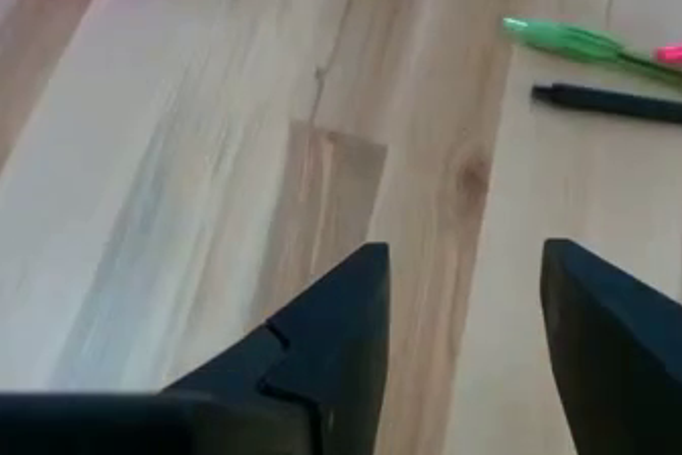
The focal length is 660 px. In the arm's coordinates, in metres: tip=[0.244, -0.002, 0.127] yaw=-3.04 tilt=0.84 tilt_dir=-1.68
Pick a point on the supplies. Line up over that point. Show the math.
Supplies: pixel (674, 112)
Where the gripper would land: (350, 387)
Gap right in the picture: about 0.141 m
Gap up in the picture: about 0.122 m
Picture right, in the arm's axes = (cos(yaw), sin(yaw)) = (cos(-3.04), sin(-3.04)) = (-0.995, -0.101)
Picture up, in the arm's axes = (-sin(yaw), cos(yaw)) = (0.101, -0.995)
Move = gap right * picture right + gap up * picture up = 0.141 * (-0.995, -0.101) + 0.122 * (0.101, -0.995) = (-0.128, -0.136) m
Target = tip + move = (0.244, -0.002) + (-0.128, -0.136) = (0.116, -0.138) m
Distance to move = sqrt((-0.128)^2 + (-0.136)^2) = 0.187 m
Already lined up (within 0.02 m)? 0.187 >= 0.02, so no
